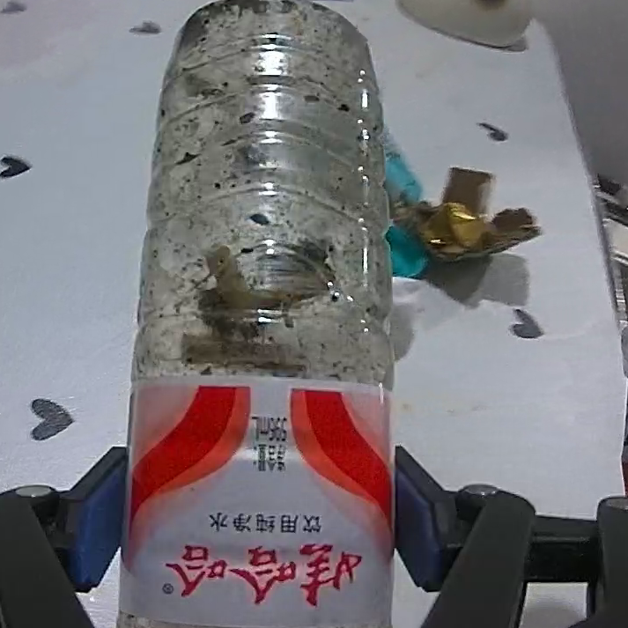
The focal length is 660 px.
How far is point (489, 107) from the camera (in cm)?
64.8
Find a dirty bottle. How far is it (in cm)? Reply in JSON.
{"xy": [256, 535], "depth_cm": 10.5}
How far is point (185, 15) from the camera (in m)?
0.65
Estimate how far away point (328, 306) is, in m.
0.12
